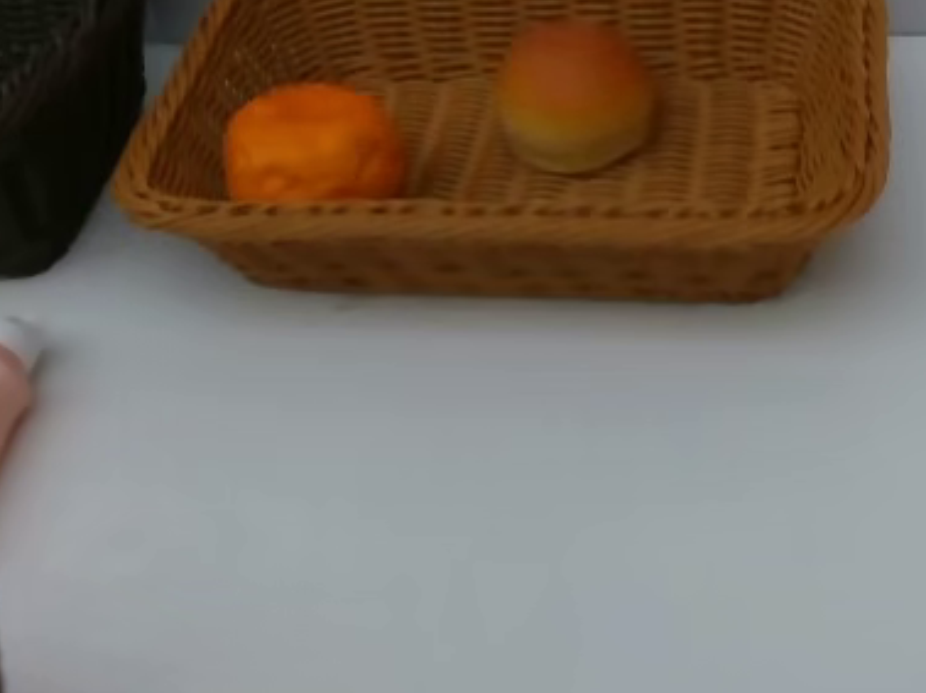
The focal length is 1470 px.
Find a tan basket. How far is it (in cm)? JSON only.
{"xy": [760, 35], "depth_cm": 65.5}
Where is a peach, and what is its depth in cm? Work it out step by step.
Position in the image: (574, 89)
Endpoints: (496, 96), (655, 96)
Size in the image = 655 - 496 = 159 px
True size ≈ 6.7 cm
Depth = focal length × true size / size in the image = 1470 × 6.7 / 159 = 61.9 cm
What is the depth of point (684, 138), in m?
0.634
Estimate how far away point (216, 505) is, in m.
0.524
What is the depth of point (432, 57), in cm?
68.6
